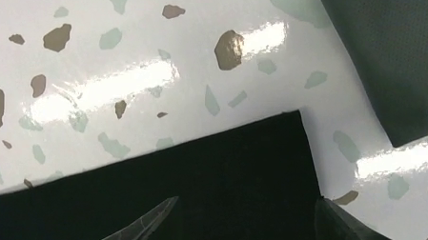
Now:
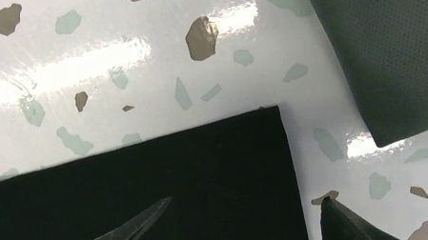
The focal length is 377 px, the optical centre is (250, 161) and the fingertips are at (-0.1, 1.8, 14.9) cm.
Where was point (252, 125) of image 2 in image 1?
[275, 129]
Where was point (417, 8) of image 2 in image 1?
[427, 16]
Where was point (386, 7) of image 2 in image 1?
[397, 16]
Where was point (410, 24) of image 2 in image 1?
[420, 31]
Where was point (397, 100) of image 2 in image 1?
[410, 102]
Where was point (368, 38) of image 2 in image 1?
[381, 45]
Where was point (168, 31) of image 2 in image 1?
[198, 45]
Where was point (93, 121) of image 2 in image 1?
[131, 127]
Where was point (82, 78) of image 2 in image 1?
[121, 88]
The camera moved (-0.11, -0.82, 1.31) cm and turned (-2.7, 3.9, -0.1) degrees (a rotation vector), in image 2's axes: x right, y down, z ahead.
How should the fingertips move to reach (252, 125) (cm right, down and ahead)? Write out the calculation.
Match in image 1: (275, 129)
Lens distortion: small
Without the rotation = (275, 129) rotated by (2.7, -3.9, 0.1) degrees = (249, 111)
Parallax in y = 111 - 125 = -14 px
Pixels from centre = 111 - 161 = -50 px
Depth = (focal length * move down - pixels from centre * move ahead) / parallax = (377 * (-0.82) - (-50) * 1.31) / (-14) = (-309.14 - (-65.5)) / (-14) = -243.64 / (-14) = 17.4 cm
Right of the camera = (x - centre x) * depth / focal length = (252 - 250) * 17.4 / 377 = 0.1 cm
Down from the camera = (y - centre y) * depth / focal length = (125 - 161) * 17.4 / 377 = -1.7 cm
Offset = (right, down, depth) - fingertips = (0.1, -1.7, 17.4) - (-0.1, 1.8, 14.9) = (0.2, -3.5, 2.5) cm
Between the fingers? no
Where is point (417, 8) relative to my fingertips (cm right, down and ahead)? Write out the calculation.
Match in image 1: (427, 16)
Lens distortion: small
Without the rotation = (427, 16) rotated by (2.7, -3.9, 0.1) degrees = (400, 0)
Parallax in x = 400 - 417 = -17 px
Pixels from centre = 400 - 250 = 150 px
Depth = (focal length * move right - pixels from centre * move ahead) / parallax = (377 * (-0.11) - 150 * 1.31) / (-17) = (-41.47 - 196.5) / (-17) = -237.97 / (-17) = 14.0 cm
Right of the camera ≈ 6.3 cm
Down from the camera ≈ -5.8 cm
Offset = (right, down, depth) - fingertips = (6.3, -5.8, 14.0) - (-0.1, 1.8, 14.9) = (6.4, -7.6, -0.9) cm
Between the fingers? no
